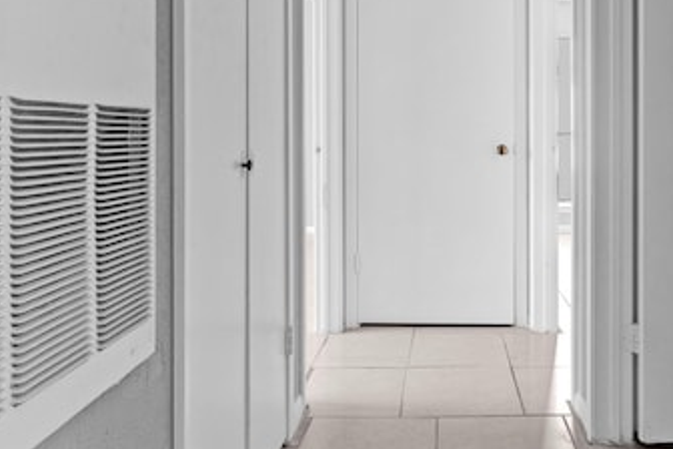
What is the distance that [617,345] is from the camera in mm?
2566

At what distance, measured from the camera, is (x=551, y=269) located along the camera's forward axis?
3979mm

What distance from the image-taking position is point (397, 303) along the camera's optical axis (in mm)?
4305

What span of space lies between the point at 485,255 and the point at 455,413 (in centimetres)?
143

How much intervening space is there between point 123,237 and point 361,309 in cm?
305

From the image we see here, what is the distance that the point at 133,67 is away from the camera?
1.34 metres

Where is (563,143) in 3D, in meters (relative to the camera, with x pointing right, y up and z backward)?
(1.95, 0.69, -6.86)

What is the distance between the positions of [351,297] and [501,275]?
30.9 inches

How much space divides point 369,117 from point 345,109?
130mm

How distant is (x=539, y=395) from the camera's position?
122 inches

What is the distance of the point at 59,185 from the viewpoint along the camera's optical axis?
3.64ft

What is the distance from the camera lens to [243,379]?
6.96 ft

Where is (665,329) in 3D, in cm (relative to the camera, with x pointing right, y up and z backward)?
(102, -33, -248)

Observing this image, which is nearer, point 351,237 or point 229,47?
point 229,47

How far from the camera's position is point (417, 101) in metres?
4.19

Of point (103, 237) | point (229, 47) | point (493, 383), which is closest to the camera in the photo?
point (103, 237)

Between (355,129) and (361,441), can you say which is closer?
(361,441)

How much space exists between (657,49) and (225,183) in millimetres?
1384

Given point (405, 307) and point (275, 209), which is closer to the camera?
point (275, 209)

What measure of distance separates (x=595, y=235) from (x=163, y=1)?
1.59 meters

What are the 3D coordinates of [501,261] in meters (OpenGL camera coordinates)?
(0.86, -0.19, -4.21)

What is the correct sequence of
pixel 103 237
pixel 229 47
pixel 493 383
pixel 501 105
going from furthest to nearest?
1. pixel 501 105
2. pixel 493 383
3. pixel 229 47
4. pixel 103 237

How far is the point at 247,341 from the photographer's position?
2.16 m
